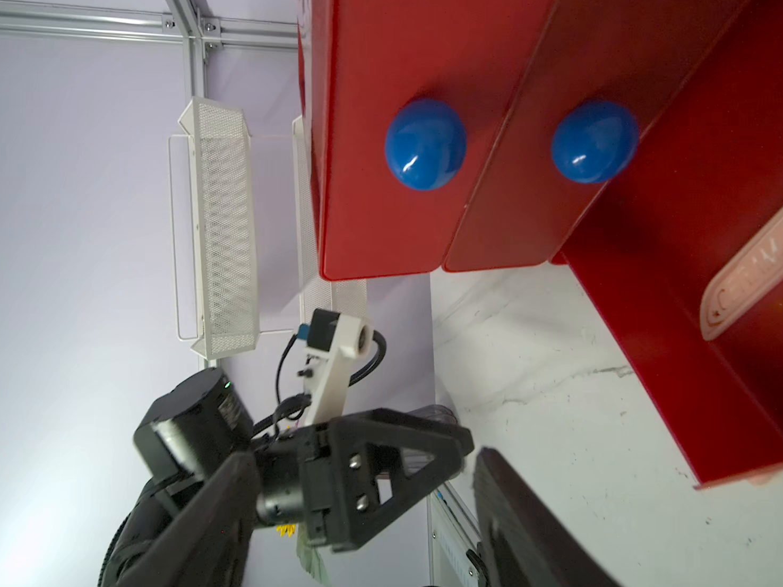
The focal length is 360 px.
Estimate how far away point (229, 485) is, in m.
0.082
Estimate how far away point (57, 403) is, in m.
0.584
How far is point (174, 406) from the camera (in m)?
0.267
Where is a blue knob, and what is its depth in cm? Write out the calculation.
Position in the image: (427, 140)
Edges: (391, 122), (459, 167)
Apparent size = √((459 − 391)² + (167 − 122)²) = 82 px
Physical size ≈ 2.9 cm
Distance from the camera = focal length × physical size / apparent size = 360 × 2.9 / 82 = 12.7 cm
